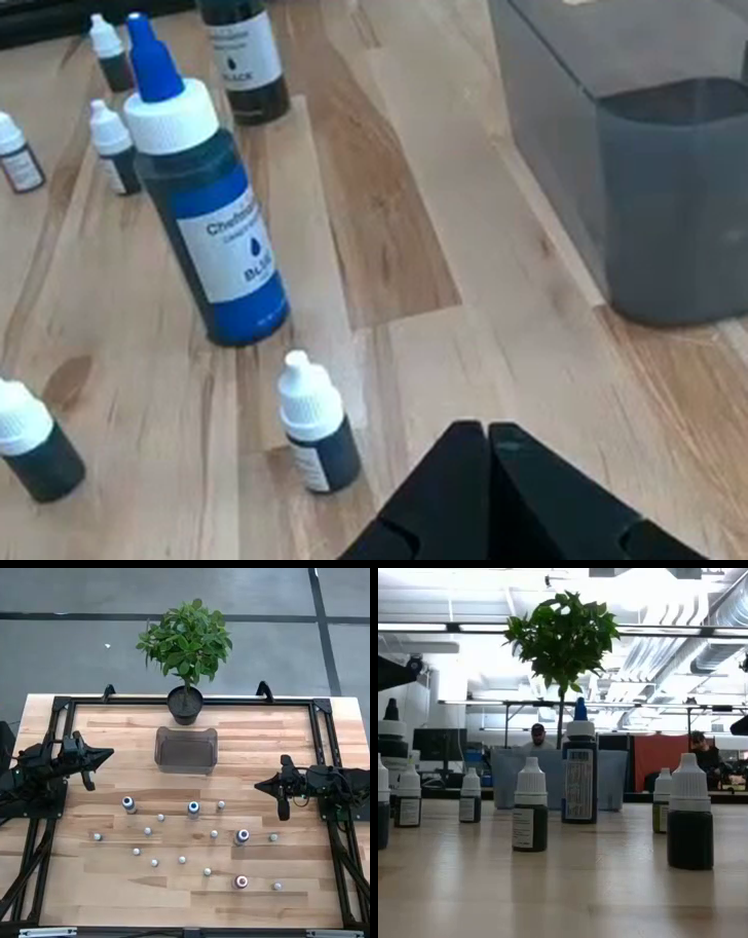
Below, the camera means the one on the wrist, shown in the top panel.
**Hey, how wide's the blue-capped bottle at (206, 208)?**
Around 3.2 cm, I'd say.

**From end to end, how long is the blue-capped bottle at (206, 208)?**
I'd guess 11.7 cm.

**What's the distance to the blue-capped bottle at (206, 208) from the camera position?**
Roughly 25.5 cm.

